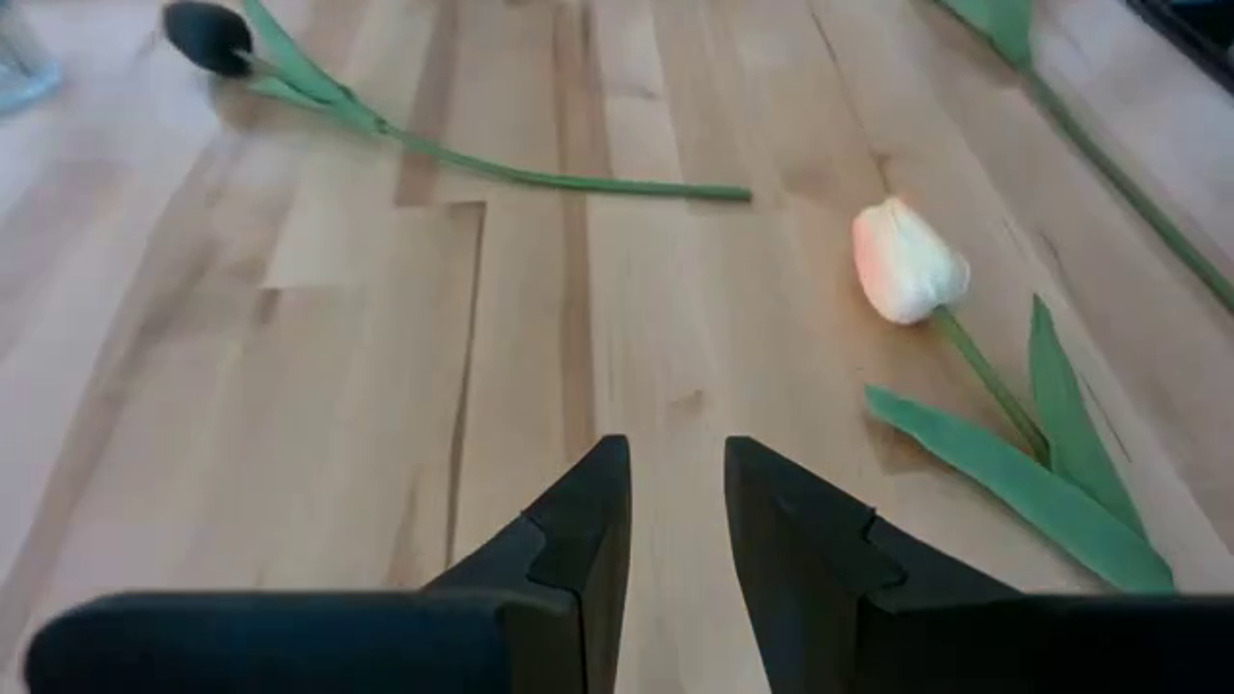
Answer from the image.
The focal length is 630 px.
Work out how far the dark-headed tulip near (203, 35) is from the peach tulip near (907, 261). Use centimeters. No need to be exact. About 36 cm, straight-line.
